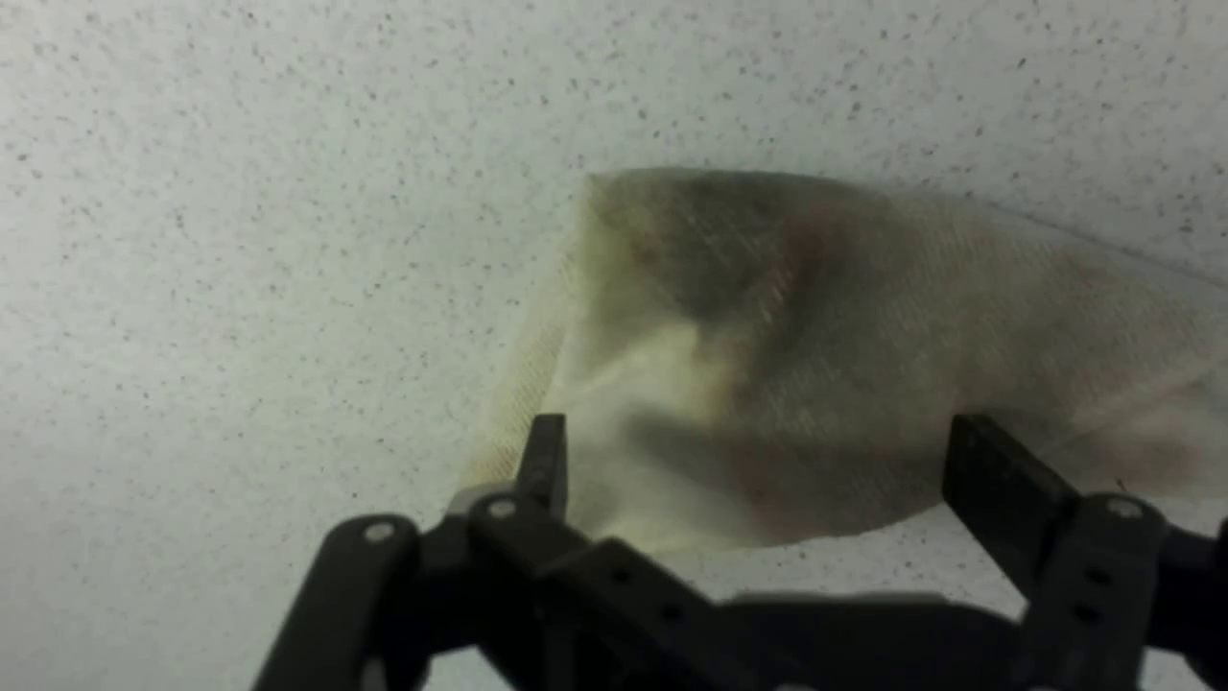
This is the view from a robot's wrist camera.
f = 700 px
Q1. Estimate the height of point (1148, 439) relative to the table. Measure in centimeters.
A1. 3.0 centimeters

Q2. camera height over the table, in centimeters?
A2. 19.4 centimeters

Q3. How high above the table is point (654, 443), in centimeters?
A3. 3.2 centimeters

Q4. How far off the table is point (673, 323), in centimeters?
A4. 2.5 centimeters

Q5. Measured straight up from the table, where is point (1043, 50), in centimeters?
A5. 0.0 centimeters

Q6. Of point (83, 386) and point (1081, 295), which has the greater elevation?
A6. point (1081, 295)

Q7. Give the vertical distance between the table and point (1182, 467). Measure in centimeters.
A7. 3.0 centimeters

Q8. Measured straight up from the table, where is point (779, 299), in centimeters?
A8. 2.4 centimeters

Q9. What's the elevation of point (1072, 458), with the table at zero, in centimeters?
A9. 3.2 centimeters

